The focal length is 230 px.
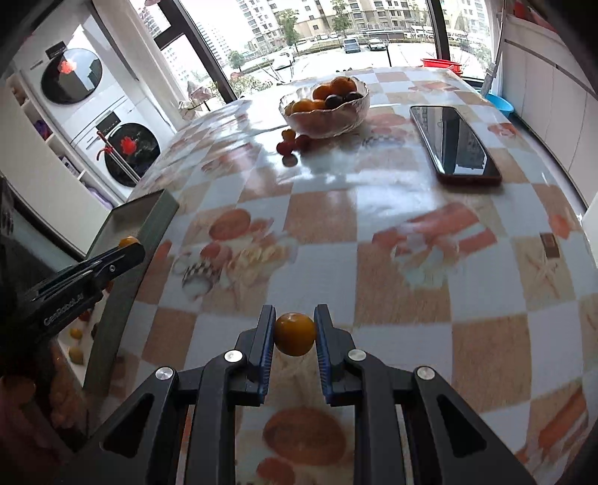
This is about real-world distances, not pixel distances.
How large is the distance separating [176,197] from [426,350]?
35.6 cm

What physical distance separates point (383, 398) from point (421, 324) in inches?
3.30

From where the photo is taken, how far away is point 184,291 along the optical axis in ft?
0.653

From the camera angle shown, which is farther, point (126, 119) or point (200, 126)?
point (126, 119)

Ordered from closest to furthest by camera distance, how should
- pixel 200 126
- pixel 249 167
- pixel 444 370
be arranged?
1. pixel 444 370
2. pixel 249 167
3. pixel 200 126

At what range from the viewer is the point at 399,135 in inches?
8.58

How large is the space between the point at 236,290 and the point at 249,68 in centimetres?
270.9

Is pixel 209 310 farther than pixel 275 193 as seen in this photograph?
No

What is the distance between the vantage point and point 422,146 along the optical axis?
197 millimetres

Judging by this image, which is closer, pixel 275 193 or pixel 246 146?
pixel 275 193

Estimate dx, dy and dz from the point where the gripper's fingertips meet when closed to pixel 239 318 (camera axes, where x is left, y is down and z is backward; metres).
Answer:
(0.041, 0.011, -0.035)

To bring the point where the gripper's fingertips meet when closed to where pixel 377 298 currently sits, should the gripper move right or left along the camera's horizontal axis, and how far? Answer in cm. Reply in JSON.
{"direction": "right", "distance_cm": 5.2}

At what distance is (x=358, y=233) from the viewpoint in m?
0.168

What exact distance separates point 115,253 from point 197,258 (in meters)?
0.089

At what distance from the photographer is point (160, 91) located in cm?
119.0

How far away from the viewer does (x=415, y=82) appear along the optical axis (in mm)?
287

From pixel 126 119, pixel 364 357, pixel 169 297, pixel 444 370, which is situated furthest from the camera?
pixel 126 119

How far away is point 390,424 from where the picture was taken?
0.140ft

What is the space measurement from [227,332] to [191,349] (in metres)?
0.038

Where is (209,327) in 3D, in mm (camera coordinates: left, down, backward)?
(66, 58, -168)

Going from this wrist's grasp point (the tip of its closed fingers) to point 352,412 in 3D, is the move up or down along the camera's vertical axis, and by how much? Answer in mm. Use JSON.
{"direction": "down", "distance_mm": 53}

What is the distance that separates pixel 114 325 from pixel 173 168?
12.83 inches

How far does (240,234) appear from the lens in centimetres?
21.1

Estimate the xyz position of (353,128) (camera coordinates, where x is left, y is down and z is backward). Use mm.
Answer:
(-74, -156, -246)

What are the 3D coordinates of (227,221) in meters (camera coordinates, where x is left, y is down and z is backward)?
(0.069, -0.035, -0.230)

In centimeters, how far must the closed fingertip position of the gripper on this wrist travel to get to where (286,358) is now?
3.1

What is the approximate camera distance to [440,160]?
0.169m
